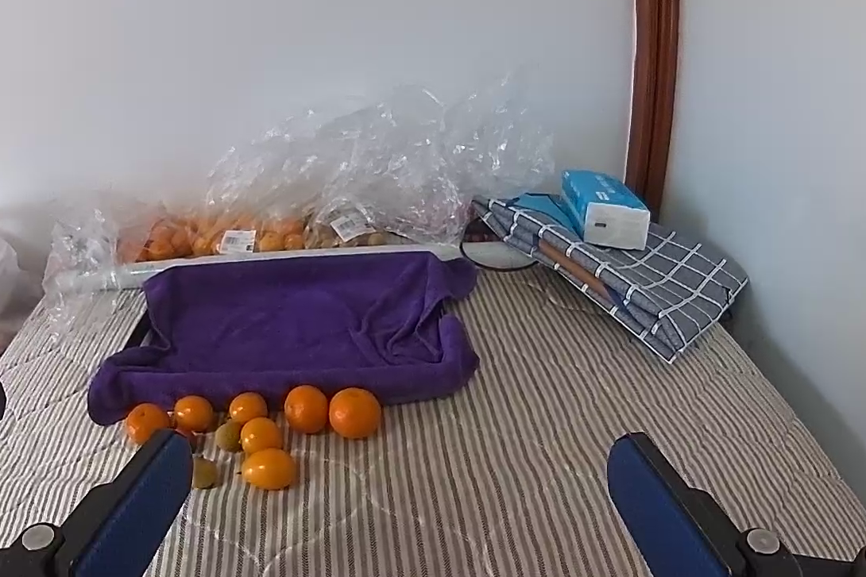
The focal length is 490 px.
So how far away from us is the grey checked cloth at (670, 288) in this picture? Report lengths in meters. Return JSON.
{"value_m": 0.516}
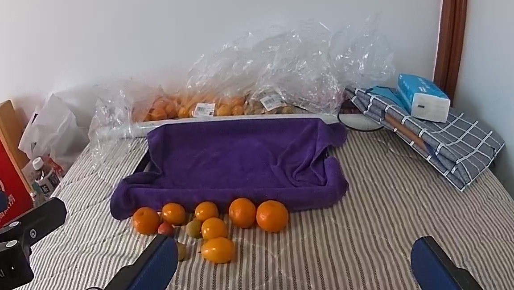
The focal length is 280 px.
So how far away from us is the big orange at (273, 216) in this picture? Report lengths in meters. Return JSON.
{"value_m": 0.343}
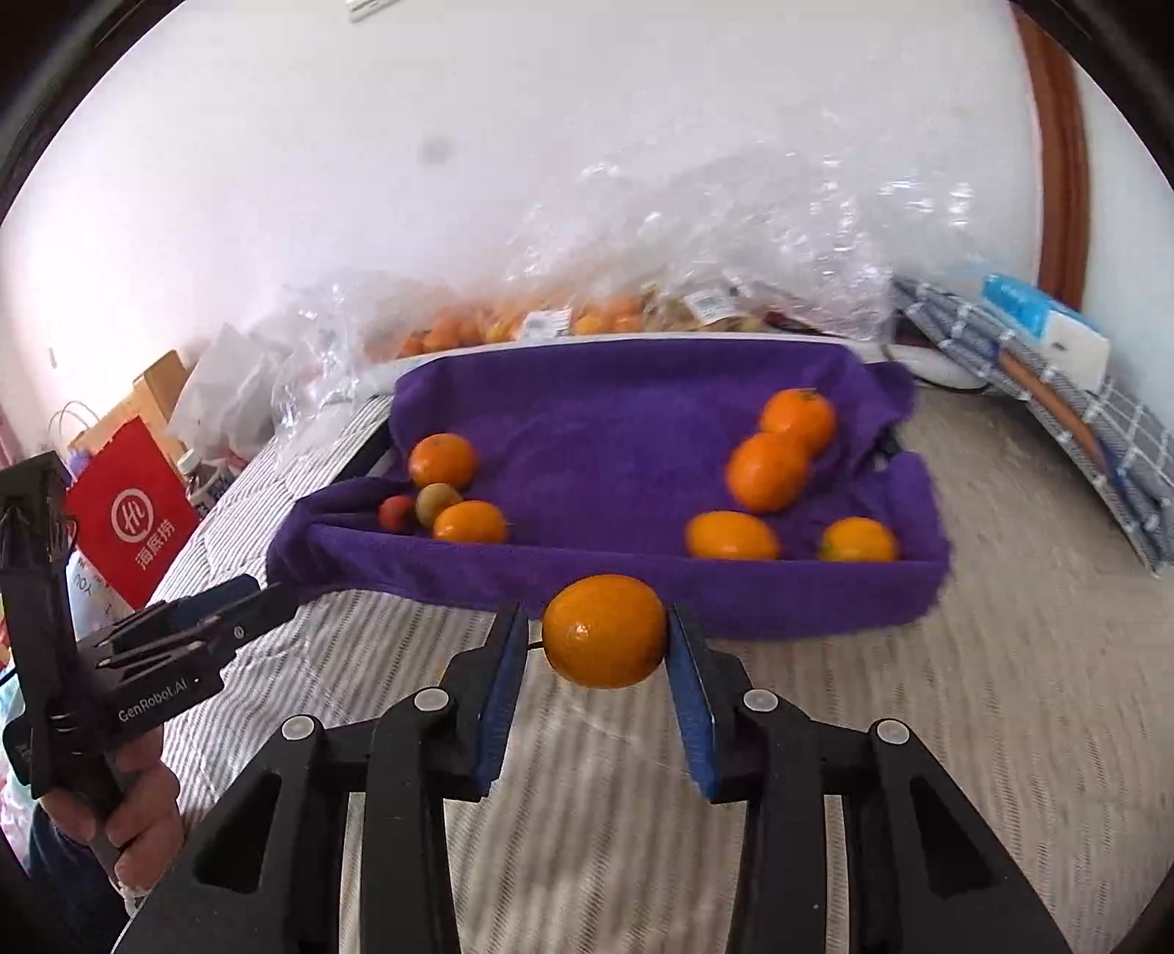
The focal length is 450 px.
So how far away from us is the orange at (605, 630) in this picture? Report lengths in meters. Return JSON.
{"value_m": 0.105}
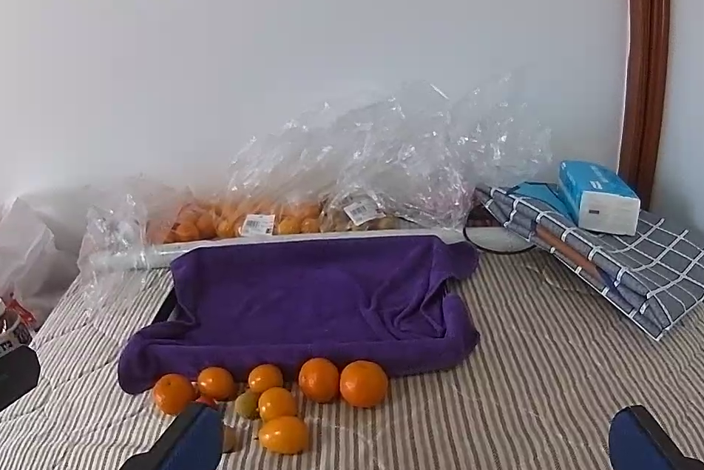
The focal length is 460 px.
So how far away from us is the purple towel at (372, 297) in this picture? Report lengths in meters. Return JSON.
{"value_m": 0.515}
